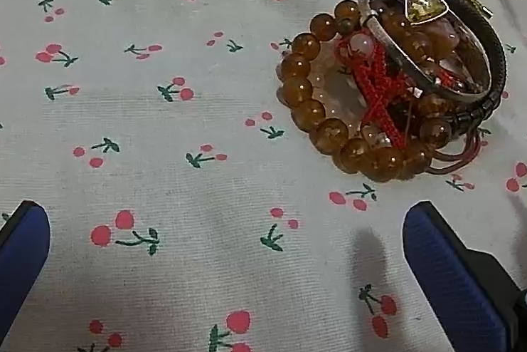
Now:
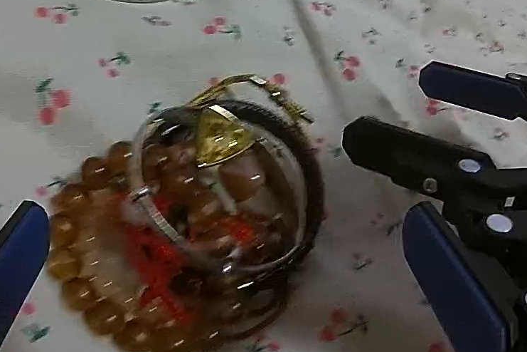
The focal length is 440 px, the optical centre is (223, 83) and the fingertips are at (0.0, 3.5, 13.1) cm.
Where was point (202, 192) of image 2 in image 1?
[413, 34]
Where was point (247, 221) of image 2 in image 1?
[446, 73]
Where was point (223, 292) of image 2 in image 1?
[432, 116]
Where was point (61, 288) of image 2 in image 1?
[292, 112]
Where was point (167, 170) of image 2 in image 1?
[386, 18]
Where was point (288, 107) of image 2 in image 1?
[471, 1]
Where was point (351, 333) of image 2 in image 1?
out of view
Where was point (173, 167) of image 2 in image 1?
[388, 17]
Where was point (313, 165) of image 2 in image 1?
[495, 44]
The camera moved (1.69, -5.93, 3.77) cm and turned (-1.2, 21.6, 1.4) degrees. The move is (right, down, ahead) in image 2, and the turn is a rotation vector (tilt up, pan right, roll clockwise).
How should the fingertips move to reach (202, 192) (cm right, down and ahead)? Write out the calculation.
Same point in image 1: (413, 34)
Lens distortion: large, but it has little effect on this depth
Without the rotation = (413, 34) rotated by (1.2, -21.6, -1.4) degrees = (235, 27)
Shift in y = 27 - 192 = -165 px
Pixels from centre = 27 - 83 = -56 px
Depth = (focal length · move down - pixels from centre · move ahead) / shift = (440 · (-5.93) - (-56) · 3.77) / (-165) = (-2609.2 - (-211.12)) / (-165) = -2398.08 / (-165) = 14.5 cm
Right of the camera = (x - centre x) · depth / focal length = (202 - 223) · 14.5 / 440 = -0.7 cm
Down from the camera = (y - centre y) · depth / focal length = (192 - 83) · 14.5 / 440 = 3.6 cm
Offset = (right, down, depth) - fingertips = (-0.7, 3.6, 14.5) - (0.0, 3.5, 13.1) = (-0.7, 0.1, 1.4) cm
If I closed now, would that point be between the fingertips? maybe
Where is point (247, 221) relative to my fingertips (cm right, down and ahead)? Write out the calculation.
Same point in image 1: (446, 73)
Lens distortion: large, but it has little effect on this depth
Without the rotation = (446, 73) rotated by (1.2, -21.6, -1.4) degrees = (263, 62)
Shift in y = 62 - 221 = -159 px
Pixels from centre = 62 - 83 = -21 px
Depth = (focal length · move down - pixels from centre · move ahead) / shift = (440 · (-5.93) - (-21) · 3.77) / (-159) = (-2609.2 - (-79.17)) / (-159) = -2530.03 / (-159) = 15.9 cm
Right of the camera = (x - centre x) · depth / focal length = (247 - 223) · 15.9 / 440 = 0.9 cm
Down from the camera = (y - centre y) · depth / focal length = (221 - 83) · 15.9 / 440 = 5.0 cm
Offset = (right, down, depth) - fingertips = (0.9, 5.0, 15.9) - (0.0, 3.5, 13.1) = (0.9, 1.5, 2.8) cm
If I closed now, would that point be between the fingertips? no
